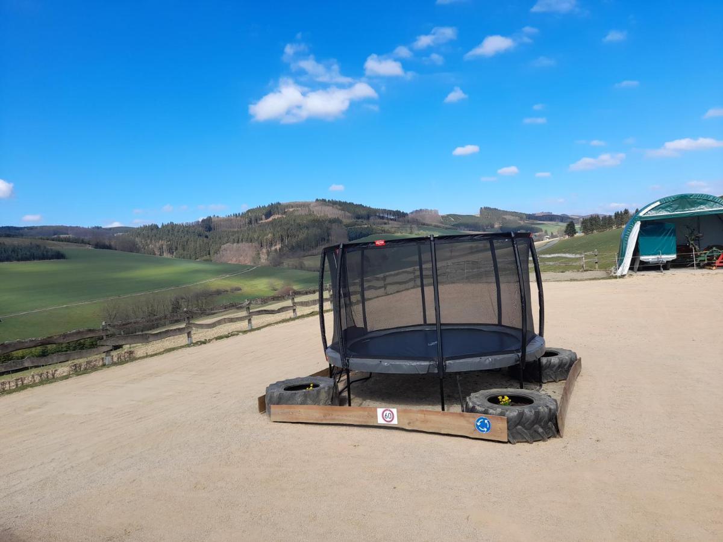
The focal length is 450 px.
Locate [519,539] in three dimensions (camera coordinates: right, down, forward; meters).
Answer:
(1.13, 1.94, 3.26)

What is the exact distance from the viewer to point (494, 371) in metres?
8.05

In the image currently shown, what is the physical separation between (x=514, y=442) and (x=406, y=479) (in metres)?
1.41

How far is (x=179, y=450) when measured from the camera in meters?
5.48

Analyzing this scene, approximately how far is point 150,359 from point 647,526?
1189 cm

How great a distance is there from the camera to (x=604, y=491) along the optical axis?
12.5ft

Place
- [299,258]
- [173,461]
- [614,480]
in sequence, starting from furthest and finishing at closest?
[299,258], [173,461], [614,480]

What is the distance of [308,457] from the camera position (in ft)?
16.2

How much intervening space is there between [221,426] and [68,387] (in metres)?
5.63

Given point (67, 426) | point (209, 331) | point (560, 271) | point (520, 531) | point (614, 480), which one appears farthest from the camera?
point (560, 271)

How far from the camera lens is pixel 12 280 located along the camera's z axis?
37.1 metres

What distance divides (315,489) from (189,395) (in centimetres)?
470

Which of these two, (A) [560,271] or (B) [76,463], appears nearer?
(B) [76,463]

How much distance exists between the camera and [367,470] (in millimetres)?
4547

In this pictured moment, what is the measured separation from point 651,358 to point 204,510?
791 cm

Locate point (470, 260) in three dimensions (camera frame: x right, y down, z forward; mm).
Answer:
(1714, -166, 7129)

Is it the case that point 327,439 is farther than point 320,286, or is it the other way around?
point 320,286

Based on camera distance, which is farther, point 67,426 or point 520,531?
point 67,426

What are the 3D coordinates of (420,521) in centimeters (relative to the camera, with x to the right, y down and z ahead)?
(47, 199, 359)

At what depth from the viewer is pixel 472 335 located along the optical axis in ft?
24.4

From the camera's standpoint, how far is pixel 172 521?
388 cm

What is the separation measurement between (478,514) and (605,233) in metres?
62.6

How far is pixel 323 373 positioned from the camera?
7914mm
